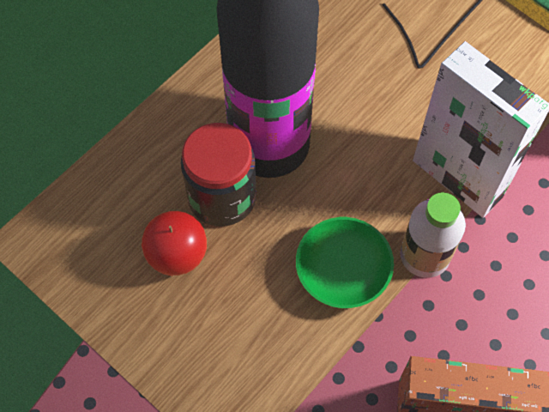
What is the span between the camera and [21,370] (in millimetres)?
1618

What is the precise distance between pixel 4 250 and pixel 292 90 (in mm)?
347

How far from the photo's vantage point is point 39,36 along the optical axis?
75.93 inches

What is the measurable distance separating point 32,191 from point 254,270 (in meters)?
0.97

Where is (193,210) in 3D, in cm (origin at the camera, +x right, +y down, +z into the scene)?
(-8.4, 0.5, 93.1)

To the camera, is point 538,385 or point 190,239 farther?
point 190,239

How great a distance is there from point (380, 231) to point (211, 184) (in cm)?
19.5

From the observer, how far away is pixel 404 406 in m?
0.81

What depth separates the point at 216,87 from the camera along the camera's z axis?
39.87 inches

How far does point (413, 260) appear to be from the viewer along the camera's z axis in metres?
0.89

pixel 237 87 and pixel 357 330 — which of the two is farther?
pixel 357 330

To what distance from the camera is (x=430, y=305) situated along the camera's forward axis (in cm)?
90.4

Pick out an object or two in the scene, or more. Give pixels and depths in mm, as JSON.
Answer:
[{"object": "jar", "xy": [219, 174], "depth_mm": 853}, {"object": "bowl", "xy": [344, 262], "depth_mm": 919}]

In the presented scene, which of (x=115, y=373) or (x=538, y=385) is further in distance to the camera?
(x=115, y=373)

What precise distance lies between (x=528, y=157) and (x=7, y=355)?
1.05 meters

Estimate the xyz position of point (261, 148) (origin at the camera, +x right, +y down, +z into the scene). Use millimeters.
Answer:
(-13, -57, 908)

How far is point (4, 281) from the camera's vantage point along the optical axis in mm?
1690

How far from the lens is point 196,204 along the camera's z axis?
90.6 cm
